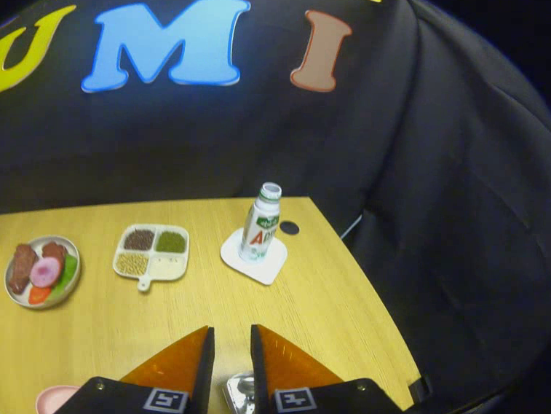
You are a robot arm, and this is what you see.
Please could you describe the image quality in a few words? Slightly soft and grainy, but adequately lit
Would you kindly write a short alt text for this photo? A robot gripper with orange fingers reaches over a wooden table set with a bottle, a bowl of food and a divided dish, in front of a black curtain with colourful letters.
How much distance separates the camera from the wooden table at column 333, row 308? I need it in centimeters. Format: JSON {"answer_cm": 45.4}
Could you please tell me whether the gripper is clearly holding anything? No, nothing clearly held
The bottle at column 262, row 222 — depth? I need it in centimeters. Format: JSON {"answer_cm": 43.2}
